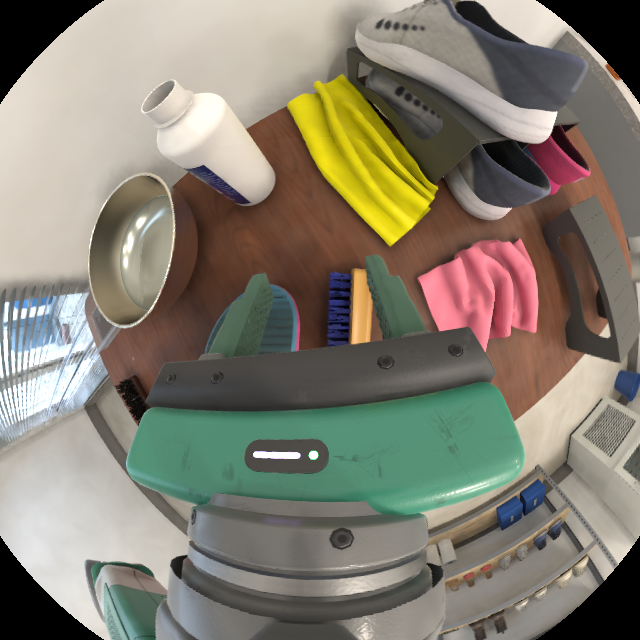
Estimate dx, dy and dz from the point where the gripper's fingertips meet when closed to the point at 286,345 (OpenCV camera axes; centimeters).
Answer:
(-2.9, 5.2, 6.3)

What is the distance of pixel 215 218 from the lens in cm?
26.8

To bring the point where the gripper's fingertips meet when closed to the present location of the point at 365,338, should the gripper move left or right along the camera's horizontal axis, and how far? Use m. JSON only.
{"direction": "right", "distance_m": 0.048}

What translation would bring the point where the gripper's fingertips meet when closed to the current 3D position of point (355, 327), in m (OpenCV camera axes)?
(0.037, 0.036, 0.079)

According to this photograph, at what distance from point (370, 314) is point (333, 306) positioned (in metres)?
0.045

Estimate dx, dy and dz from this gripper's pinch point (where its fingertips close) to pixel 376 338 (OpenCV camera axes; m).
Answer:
(0.069, 0.050, 0.119)

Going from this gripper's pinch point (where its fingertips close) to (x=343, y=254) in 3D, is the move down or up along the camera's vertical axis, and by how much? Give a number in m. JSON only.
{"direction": "up", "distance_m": 0.047}

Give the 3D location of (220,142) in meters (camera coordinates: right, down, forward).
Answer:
(-0.076, -0.136, 0.130)

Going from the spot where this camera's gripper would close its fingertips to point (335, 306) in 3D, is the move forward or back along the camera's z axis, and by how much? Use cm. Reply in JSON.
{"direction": "forward", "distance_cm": 10.3}

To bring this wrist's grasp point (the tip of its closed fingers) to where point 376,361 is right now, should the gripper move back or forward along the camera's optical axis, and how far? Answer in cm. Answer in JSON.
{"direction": "back", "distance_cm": 8.9}

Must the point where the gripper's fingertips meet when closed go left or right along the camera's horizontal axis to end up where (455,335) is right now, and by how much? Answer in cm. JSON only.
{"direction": "right", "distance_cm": 4.2}

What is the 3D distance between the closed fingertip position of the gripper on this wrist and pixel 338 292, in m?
0.085

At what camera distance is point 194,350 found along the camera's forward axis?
299 mm

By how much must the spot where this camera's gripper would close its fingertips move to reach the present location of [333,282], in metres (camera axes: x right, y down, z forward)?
(0.016, -0.010, 0.083)

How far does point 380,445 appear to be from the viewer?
0.139 feet

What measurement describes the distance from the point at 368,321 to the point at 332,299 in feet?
0.145

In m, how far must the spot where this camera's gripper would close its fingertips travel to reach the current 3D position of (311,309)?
0.123

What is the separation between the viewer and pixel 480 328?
22.8 centimetres

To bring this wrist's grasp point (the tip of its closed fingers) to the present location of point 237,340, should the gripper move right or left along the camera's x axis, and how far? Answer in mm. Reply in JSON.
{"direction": "left", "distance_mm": 35}

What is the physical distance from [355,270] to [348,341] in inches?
2.99
